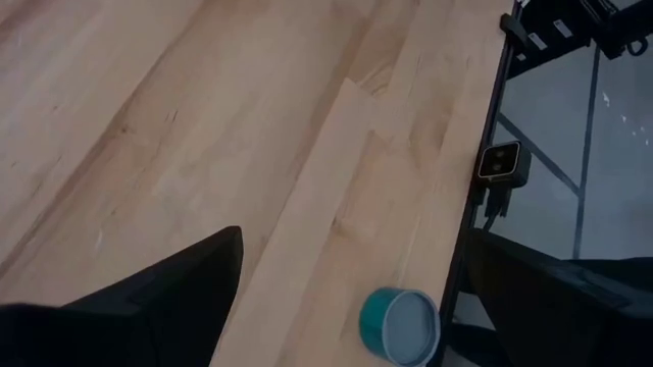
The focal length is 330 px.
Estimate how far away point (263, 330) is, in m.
0.252
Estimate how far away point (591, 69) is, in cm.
256.5
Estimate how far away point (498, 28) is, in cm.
48.2
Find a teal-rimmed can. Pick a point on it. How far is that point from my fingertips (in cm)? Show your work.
Where the fingertips would meet: at (359, 244), depth: about 11.0 cm
Teal-rimmed can: at (400, 319), depth: about 28.2 cm
Forward = object depth - fingertip depth = 28.2 - 11.0 = 17.2 cm
Right of the fingertips: about 5.1 cm
Down from the fingertips: about 9.5 cm
Straight-line distance = sqrt(forward^2 + right^2 + down^2) = sqrt(17.2^2 + 5.1^2 + 9.5^2) = 20.3 cm
